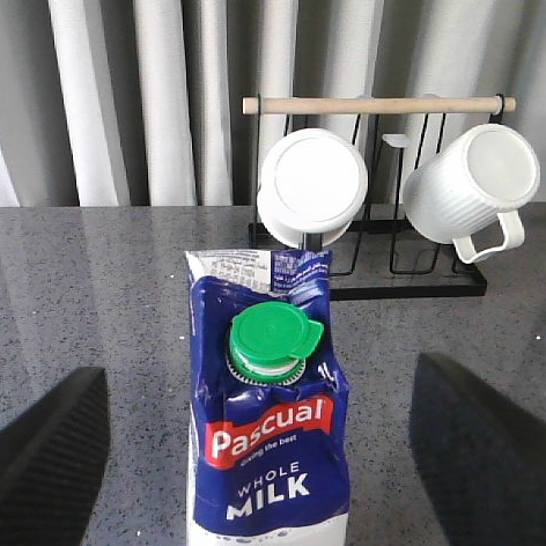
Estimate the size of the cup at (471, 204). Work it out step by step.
Physical size ~ 11.3 cm
Opposite edges: (428, 238), (535, 156)
Size in pixels = sqrt((535 - 428)**2 + (238 - 156)**2) = 135 px
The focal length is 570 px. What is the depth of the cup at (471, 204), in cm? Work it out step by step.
Depth = focal length * physical size / size in pixels = 570 * 11.3 / 135 = 47.7 cm
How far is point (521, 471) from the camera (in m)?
0.075
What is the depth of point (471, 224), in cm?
49.3
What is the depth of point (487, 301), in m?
0.555
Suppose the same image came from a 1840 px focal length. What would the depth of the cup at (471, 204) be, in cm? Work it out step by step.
Depth = focal length * physical size / size in pixels = 1840 * 11.3 / 135 = 154.0 cm
